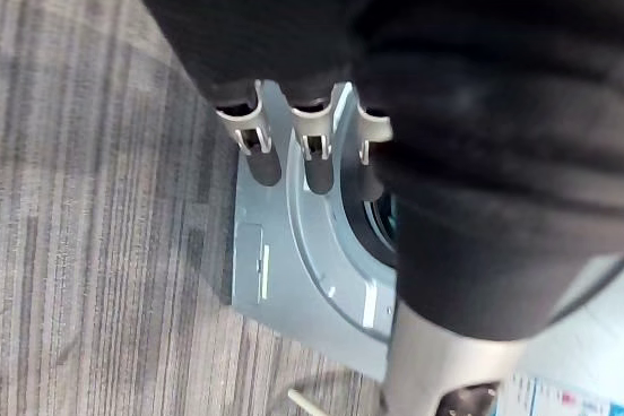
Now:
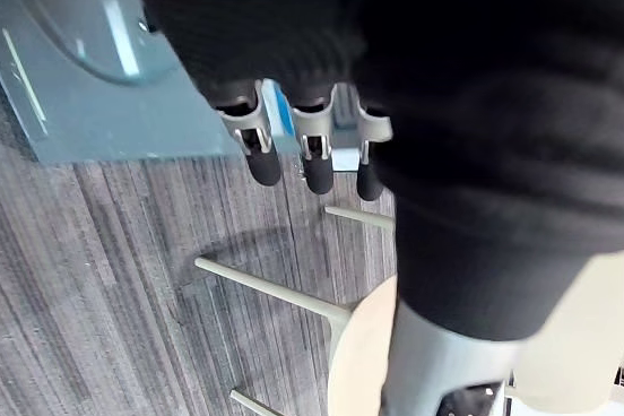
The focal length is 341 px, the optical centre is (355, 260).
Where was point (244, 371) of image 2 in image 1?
out of view
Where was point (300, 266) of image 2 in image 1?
[359, 408]
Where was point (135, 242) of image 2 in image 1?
[257, 370]
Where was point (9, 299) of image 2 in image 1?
[165, 401]
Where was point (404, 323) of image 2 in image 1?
on the gripper
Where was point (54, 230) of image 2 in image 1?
[214, 353]
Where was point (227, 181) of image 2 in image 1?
hidden
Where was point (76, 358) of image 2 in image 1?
out of view
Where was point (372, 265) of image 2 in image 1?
out of view
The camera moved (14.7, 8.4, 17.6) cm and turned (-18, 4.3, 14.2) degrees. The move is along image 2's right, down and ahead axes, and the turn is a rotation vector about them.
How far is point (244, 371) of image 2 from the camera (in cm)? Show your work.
In image 1: out of view, so can't triangulate
Depth ≈ 82.2 cm
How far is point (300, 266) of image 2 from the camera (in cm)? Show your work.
In image 1: (359, 408)
Lens distortion: small
Without the rotation = (359, 408) rotated by (18, -4.3, -14.2) degrees = (355, 292)
Parallax in x = 355 - 300 = 55 px
Pixels from centre = 355 - 355 = 0 px
Depth = (focal length * move right - pixels from centre * move ahead) / parallax = (341 * 14.7 - 0 * 17.6) / 55 = (5012.7 - 0) / 55 = 5012.7 / 55 = 91.1 cm
